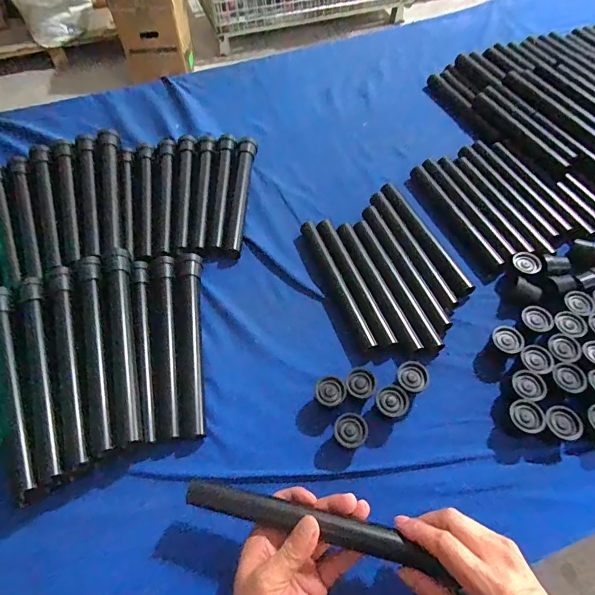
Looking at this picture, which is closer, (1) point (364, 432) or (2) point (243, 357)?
(1) point (364, 432)

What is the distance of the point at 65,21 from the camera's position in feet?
6.314

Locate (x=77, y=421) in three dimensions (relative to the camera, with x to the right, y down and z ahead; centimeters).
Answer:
(-23.1, 13.1, 41.2)

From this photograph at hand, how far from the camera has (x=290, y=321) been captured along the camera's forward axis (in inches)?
20.36

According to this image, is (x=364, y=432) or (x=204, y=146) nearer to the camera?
(x=364, y=432)

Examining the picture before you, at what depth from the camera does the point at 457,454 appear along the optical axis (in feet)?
1.396

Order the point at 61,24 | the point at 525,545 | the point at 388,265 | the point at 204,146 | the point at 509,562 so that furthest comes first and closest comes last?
the point at 61,24
the point at 204,146
the point at 388,265
the point at 525,545
the point at 509,562

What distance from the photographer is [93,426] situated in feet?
1.349

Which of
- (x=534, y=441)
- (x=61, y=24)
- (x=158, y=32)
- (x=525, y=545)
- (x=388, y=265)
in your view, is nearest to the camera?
(x=525, y=545)

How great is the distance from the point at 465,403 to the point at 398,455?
0.331 ft

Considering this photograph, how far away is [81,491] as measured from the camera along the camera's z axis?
0.393m

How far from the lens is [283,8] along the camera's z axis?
1925mm

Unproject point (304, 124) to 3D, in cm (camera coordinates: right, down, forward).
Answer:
(1.2, -32.4, 73.4)

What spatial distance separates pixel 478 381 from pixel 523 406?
0.184 ft

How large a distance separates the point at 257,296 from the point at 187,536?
0.947ft

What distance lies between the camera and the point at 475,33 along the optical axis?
0.888 m

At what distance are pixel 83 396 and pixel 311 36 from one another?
2.267 m

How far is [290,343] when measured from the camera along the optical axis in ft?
1.625

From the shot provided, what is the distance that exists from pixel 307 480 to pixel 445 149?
56.4 cm

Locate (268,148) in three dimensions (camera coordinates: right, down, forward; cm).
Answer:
(-5.1, -26.6, 69.7)

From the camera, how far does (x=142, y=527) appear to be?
0.392 m

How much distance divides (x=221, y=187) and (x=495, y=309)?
1.458 ft

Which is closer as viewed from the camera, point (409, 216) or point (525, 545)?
point (525, 545)
